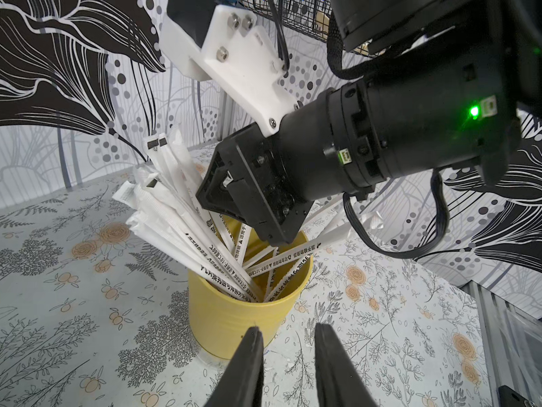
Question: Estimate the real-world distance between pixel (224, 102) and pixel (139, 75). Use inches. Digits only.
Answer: 8.9

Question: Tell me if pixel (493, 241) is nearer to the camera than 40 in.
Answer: yes

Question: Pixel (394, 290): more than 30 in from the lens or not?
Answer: no

